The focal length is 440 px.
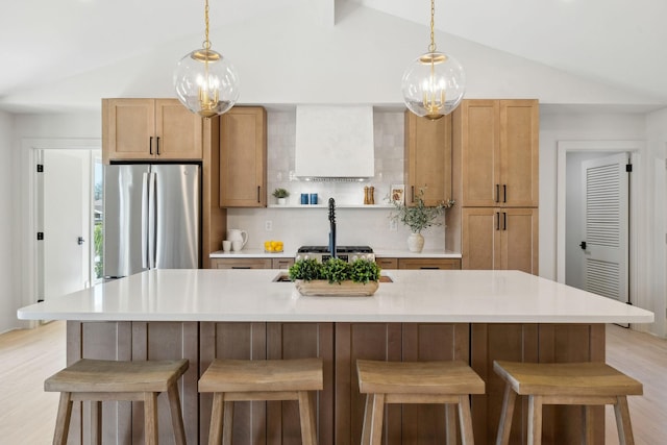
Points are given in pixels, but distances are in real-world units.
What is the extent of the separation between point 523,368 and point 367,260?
2.53 ft

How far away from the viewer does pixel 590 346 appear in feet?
6.26

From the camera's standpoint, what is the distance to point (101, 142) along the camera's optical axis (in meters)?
4.36

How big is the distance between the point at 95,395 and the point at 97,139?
3828 millimetres

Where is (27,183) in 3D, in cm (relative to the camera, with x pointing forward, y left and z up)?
(464, 326, 41)

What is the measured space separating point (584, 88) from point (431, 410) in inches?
147

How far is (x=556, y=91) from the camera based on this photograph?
423 cm

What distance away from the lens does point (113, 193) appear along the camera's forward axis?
4.00m

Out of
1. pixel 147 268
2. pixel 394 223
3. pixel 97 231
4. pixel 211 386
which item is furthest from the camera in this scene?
pixel 97 231

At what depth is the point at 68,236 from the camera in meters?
5.36

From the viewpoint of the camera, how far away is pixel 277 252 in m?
4.23

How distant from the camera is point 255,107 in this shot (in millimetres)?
4348

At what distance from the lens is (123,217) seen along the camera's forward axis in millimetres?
3990

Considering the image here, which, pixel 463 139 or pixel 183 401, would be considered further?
pixel 463 139

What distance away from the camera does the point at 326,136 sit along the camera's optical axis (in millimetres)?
4262

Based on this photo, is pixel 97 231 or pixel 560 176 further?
pixel 97 231

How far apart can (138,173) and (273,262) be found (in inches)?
58.2

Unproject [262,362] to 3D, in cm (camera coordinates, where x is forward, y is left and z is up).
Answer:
(171, 28, -55)

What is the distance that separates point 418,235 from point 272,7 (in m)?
2.64

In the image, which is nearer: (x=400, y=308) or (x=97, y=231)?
(x=400, y=308)

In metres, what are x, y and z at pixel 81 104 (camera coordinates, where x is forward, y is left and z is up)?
(4.29, 2.48, 1.16)

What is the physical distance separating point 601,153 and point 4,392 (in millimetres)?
6441

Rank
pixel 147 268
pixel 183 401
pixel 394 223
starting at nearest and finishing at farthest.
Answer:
pixel 183 401 → pixel 147 268 → pixel 394 223
